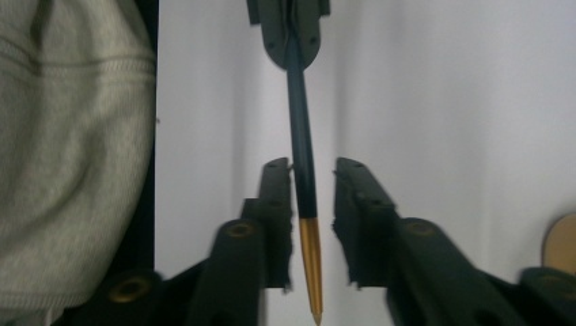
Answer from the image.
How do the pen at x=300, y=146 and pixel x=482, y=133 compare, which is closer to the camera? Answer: The pen at x=300, y=146
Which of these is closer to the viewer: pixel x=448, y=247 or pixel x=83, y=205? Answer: Pixel x=448, y=247
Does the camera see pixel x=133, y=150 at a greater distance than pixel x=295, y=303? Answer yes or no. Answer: Yes
